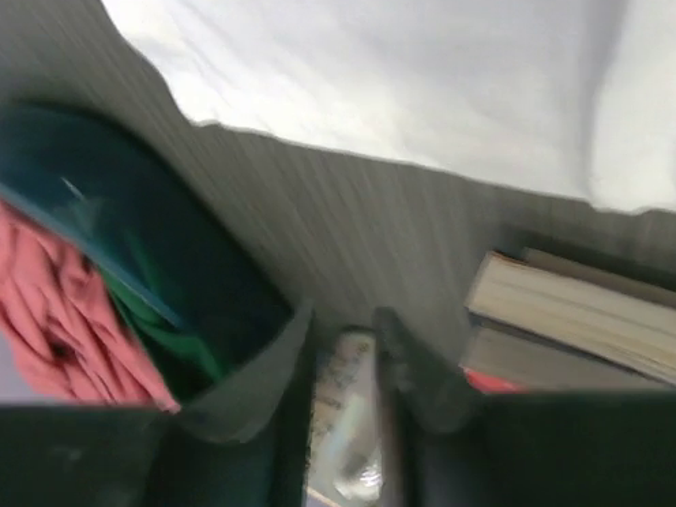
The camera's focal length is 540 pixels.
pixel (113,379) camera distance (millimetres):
372
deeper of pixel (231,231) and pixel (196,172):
pixel (231,231)
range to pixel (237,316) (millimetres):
395
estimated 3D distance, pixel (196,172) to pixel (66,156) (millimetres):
72
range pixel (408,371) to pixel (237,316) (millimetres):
314
